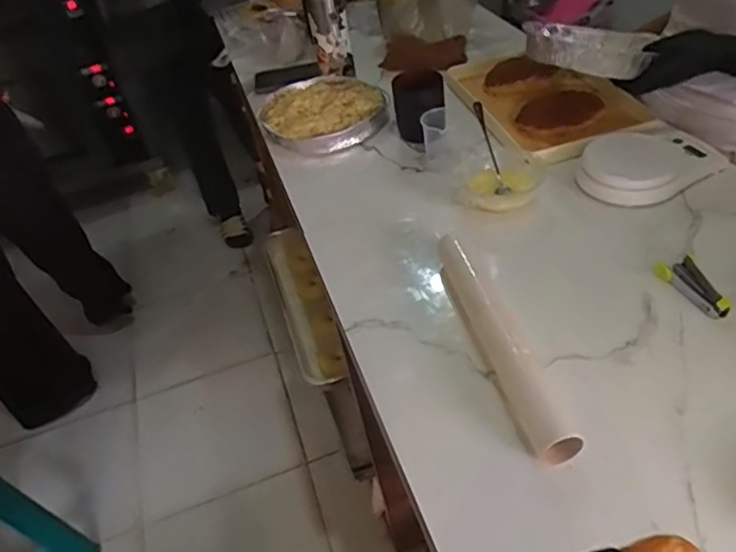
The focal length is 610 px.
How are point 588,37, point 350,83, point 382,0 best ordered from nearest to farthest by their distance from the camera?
point 588,37
point 350,83
point 382,0

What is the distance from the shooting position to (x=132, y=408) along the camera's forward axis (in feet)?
5.638

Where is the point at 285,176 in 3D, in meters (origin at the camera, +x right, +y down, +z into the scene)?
(-0.134, -0.163, 1.014)

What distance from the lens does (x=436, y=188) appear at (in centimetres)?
91.3

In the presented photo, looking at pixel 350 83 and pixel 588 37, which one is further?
pixel 350 83

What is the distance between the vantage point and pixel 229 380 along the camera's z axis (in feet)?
5.679

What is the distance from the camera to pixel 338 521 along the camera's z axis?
1399 millimetres

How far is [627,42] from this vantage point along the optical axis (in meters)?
0.941

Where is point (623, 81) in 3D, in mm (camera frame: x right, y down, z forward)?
(351, -268, 813)

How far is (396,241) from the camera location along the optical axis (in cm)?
92.5

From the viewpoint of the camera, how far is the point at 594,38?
956 mm

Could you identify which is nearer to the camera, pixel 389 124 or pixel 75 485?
pixel 389 124

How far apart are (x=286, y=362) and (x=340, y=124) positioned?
37.12 inches

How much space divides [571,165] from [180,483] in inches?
54.09

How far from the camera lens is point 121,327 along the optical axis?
199.0 centimetres

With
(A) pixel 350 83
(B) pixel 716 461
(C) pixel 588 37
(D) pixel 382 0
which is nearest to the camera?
(B) pixel 716 461

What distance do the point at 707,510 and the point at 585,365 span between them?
0.173 metres

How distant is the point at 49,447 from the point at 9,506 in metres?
0.533

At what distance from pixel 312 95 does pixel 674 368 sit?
2.362 feet

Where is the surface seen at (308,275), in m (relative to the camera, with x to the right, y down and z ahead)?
(-0.104, -0.001, 1.084)

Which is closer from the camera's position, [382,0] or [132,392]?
[382,0]

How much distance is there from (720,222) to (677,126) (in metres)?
0.225

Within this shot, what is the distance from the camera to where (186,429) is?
1688 millimetres
